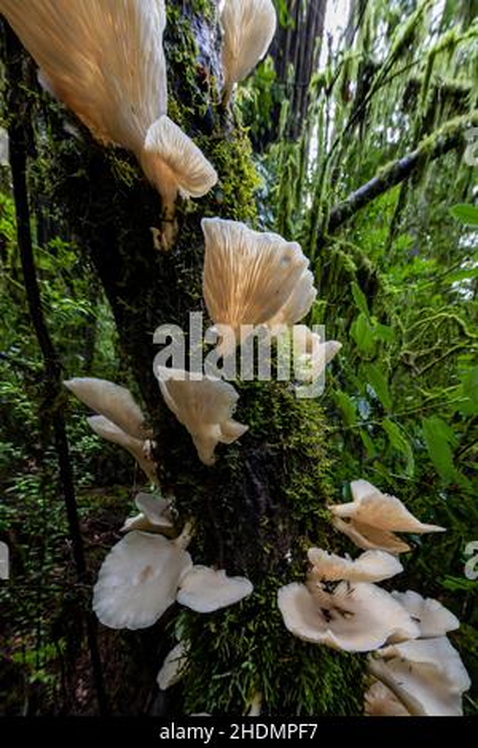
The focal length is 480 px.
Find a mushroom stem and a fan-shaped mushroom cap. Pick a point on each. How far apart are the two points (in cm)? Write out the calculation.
Mushroom stem: at (395, 688), depth ~ 32.6 cm
Fan-shaped mushroom cap: at (344, 616), depth ~ 32.7 cm
Gap in the image plane ~ 5.9 cm
Depth gap = 32.7 - 32.6 = 0.1 cm
Total distance = sqrt(gap in the image plane**2 + depth gap**2) = sqrt(5.9**2 + 0.1**2) = 5.9 cm
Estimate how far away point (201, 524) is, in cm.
34.3
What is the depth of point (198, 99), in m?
0.370
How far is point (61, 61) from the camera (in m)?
0.287
